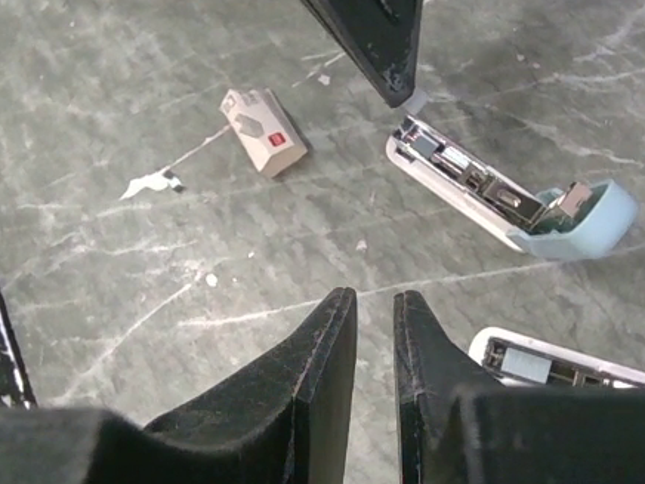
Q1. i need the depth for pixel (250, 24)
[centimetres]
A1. Roughly 43.7 cm

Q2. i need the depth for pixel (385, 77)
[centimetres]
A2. Roughly 29.1 cm

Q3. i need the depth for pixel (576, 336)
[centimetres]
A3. Roughly 32.1 cm

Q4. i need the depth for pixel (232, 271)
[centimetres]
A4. Roughly 39.6 cm

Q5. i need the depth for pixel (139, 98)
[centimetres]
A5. Roughly 45.2 cm

